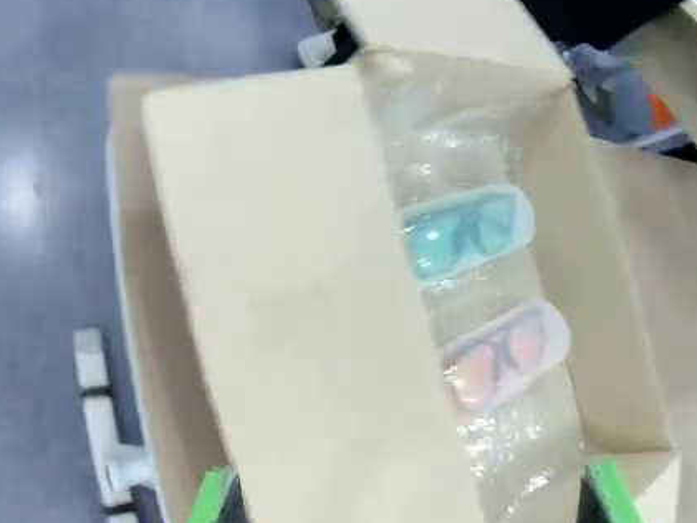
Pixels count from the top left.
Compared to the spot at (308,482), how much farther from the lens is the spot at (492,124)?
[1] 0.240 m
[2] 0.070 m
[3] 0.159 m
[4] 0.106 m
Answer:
1
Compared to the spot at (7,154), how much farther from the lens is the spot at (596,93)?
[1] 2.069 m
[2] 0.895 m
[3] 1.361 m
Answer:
3
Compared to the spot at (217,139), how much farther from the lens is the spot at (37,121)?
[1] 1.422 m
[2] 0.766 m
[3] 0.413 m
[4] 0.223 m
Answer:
2
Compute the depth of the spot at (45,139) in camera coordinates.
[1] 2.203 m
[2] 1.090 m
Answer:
2
